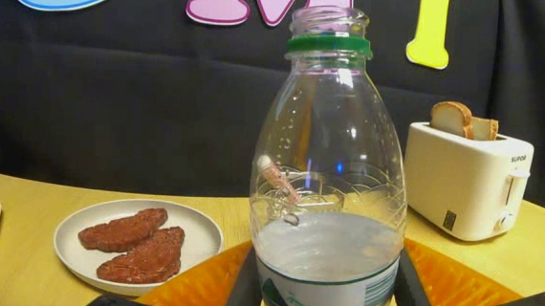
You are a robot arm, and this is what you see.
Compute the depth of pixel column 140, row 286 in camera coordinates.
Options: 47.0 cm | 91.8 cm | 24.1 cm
24.1 cm
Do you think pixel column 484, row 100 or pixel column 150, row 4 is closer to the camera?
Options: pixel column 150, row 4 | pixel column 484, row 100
pixel column 150, row 4
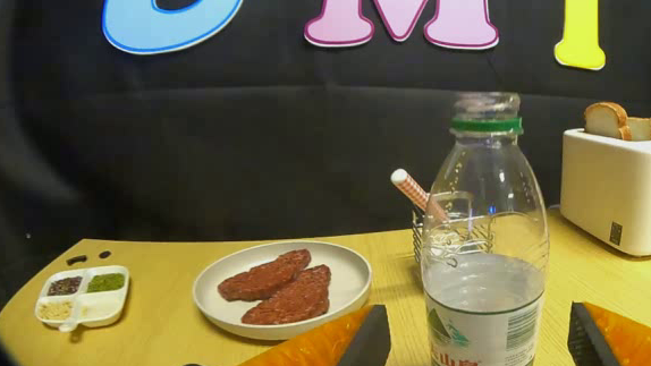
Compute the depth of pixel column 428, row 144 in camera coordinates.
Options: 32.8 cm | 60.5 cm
60.5 cm
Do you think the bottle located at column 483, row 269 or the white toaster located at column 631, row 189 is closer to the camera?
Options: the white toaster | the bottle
the bottle
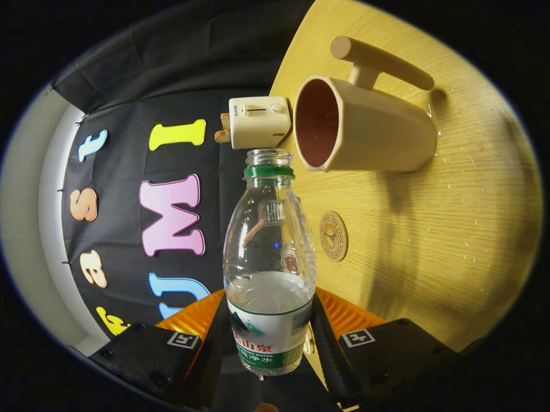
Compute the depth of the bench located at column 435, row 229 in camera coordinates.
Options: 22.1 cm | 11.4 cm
11.4 cm
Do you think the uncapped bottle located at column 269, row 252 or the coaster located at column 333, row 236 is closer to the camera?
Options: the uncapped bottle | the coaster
the uncapped bottle
